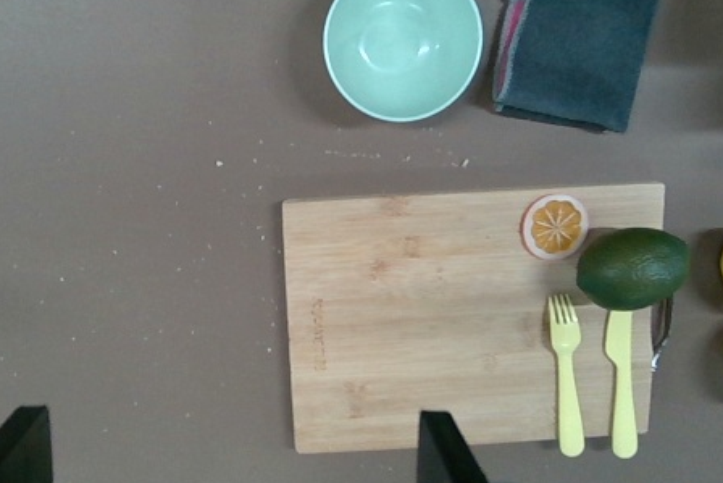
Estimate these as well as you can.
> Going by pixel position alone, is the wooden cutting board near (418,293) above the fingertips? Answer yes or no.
Yes.
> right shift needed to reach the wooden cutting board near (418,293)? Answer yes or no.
Yes.
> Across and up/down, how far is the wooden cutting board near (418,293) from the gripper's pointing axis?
Right by 13.4 cm / down by 6.7 cm.
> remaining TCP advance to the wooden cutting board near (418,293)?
37.4 cm.
